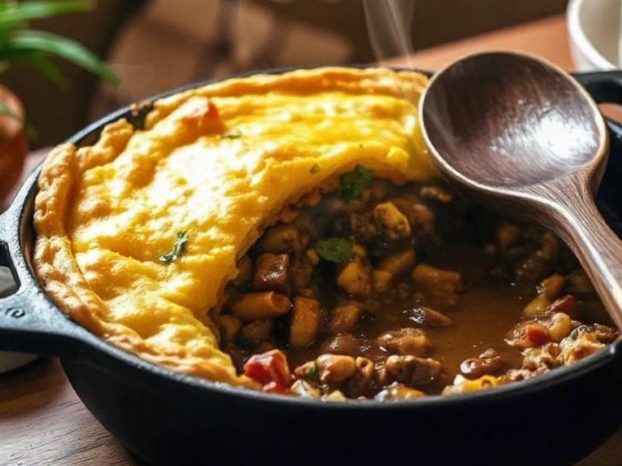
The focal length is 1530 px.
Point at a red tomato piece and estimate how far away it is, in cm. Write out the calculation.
Location: (269, 369)
Endpoints: (244, 363), (291, 376)
Size in pixels = √((291 − 244)² + (376 − 363)²) = 49 px
Physical size ≈ 1.9 cm
Depth = focal length × physical size / size in pixels = 1530 × 1.9 / 49 = 59.3 cm
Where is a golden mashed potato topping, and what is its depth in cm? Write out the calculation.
Location: (205, 200)
Endpoints: (49, 295), (420, 75)
Size in pixels = √((420 − 49)² + (295 − 75)²) = 431 px
Physical size ≈ 18.3 cm
Depth = focal length × physical size / size in pixels = 1530 × 18.3 / 431 = 65.0 cm
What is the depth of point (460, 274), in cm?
67.4
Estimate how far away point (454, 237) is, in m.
0.700
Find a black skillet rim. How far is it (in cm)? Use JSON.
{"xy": [261, 396], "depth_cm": 52.4}
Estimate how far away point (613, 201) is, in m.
0.688
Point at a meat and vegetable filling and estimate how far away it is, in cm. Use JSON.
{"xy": [405, 298], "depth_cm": 66.4}
